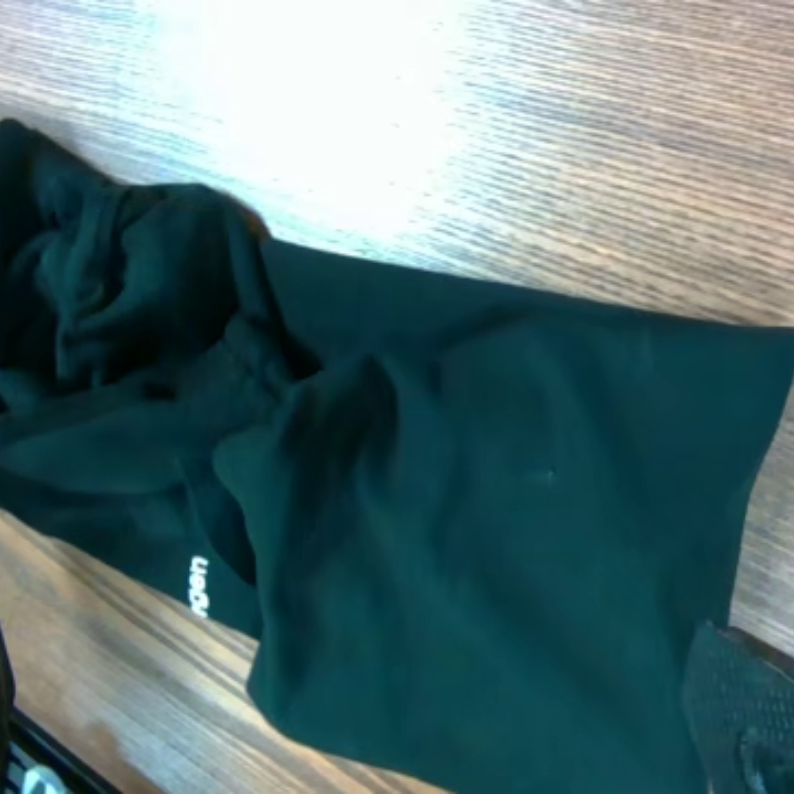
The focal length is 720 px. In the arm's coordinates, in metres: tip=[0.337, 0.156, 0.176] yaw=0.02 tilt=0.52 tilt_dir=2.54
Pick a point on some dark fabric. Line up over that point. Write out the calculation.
Dark fabric: pixel (446, 455)
Where the gripper would land: (562, 447)
Error right in the picture: about -0.035 m
Error up in the picture: about -0.003 m
Picture right, in the arm's axes = (cos(yaw), sin(yaw)) = (cos(0.02), sin(0.02)) = (1.000, 0.020)
Picture up, in the arm's axes = (-sin(yaw), cos(yaw)) = (-0.020, 1.000)
Move = error right * picture right + error up * picture up = -0.035 * (1.000, 0.020) + (-0.003) * (-0.020, 1.000) = (-0.035, -0.004) m
Goal = tip + move = (0.337, 0.156) + (-0.035, -0.004) = (0.302, 0.152) m
Length of the move = sqrt((-0.035)^2 + (-0.004)^2) = 0.035 m
Lined up already (within 0.02 m)? 0.035 >= 0.02, so no
